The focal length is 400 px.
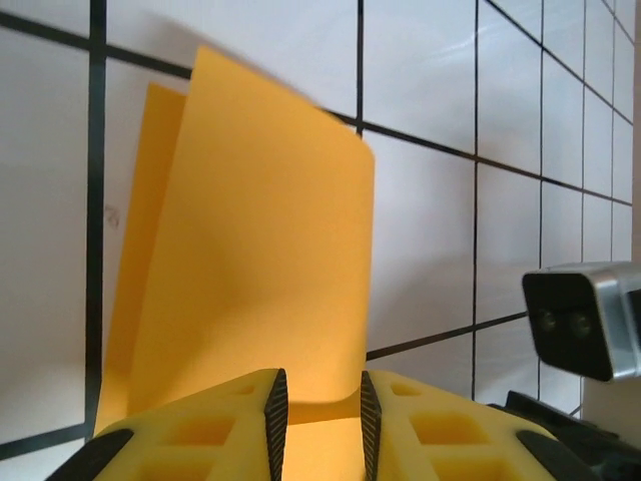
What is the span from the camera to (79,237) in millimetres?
101

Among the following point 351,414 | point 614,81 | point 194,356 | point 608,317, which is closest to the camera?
point 194,356

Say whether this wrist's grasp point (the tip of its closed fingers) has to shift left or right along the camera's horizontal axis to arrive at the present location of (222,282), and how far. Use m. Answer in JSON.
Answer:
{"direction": "left", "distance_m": 0.031}

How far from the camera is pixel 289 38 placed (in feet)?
0.473

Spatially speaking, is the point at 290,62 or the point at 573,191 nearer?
the point at 290,62

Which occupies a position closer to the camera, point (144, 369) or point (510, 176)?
point (144, 369)

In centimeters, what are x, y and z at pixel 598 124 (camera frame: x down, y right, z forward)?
(-11.9, 28.2, 39.5)

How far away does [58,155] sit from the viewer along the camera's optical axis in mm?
98

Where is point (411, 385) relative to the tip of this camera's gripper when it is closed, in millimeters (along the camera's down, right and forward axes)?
(-5, 17, -13)

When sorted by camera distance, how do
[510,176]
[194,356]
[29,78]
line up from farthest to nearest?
[510,176]
[194,356]
[29,78]

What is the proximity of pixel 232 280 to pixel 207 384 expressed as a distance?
0.107 feet

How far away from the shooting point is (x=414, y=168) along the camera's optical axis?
19.4cm

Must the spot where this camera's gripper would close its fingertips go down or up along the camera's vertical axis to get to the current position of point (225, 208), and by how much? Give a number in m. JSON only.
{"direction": "up", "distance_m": 0.045}

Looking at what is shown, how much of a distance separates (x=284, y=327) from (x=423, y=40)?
0.516ft

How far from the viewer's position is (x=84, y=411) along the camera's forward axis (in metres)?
0.102

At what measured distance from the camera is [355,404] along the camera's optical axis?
0.545 feet

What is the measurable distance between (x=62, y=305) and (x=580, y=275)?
0.168 metres

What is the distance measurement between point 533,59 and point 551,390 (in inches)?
10.09

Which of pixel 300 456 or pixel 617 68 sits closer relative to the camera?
pixel 300 456

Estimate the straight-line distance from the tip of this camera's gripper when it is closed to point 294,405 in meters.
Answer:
0.060

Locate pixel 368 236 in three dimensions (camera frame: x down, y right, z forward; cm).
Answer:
(-0.2, 2.1, 16.9)

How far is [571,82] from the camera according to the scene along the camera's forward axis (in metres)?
0.341

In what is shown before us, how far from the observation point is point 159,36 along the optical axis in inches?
4.47

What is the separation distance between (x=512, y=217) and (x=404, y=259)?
0.396 feet

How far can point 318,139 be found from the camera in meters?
0.148

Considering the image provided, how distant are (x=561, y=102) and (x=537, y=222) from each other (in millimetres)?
114

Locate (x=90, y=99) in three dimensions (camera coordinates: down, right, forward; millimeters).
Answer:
(-37, -59, 102)
